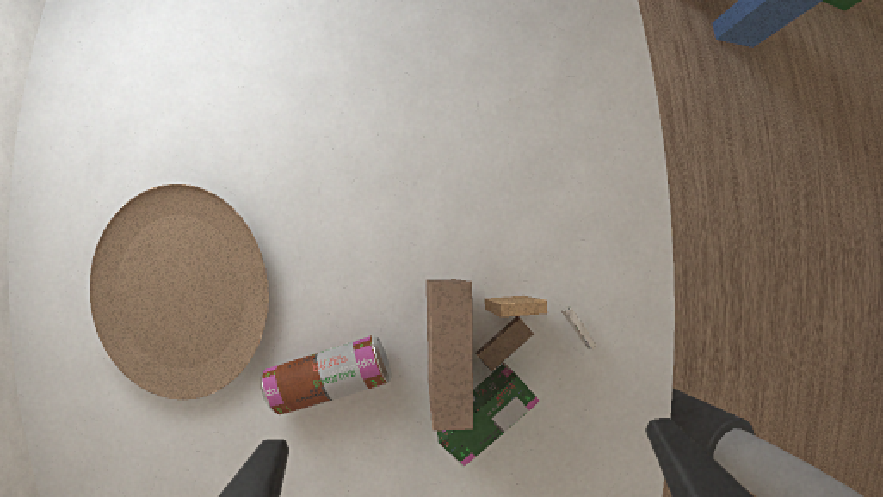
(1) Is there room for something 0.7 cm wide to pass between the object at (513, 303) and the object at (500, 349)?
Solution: yes
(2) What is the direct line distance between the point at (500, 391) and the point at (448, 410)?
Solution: 9.9 cm
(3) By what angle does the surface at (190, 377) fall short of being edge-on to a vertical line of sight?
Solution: 70°
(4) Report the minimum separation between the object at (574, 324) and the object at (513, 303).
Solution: 4.3 cm
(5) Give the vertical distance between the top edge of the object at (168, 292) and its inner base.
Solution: 1.8 cm
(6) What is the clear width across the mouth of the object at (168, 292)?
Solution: 25.2 cm
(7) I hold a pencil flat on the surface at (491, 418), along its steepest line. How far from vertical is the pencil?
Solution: 90°
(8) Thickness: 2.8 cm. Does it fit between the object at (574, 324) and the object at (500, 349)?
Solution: yes
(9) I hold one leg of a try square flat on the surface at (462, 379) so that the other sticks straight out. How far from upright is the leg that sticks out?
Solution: 1°
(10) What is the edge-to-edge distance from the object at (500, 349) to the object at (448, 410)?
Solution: 2.0 cm
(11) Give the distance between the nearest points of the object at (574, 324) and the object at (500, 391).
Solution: 8.3 cm
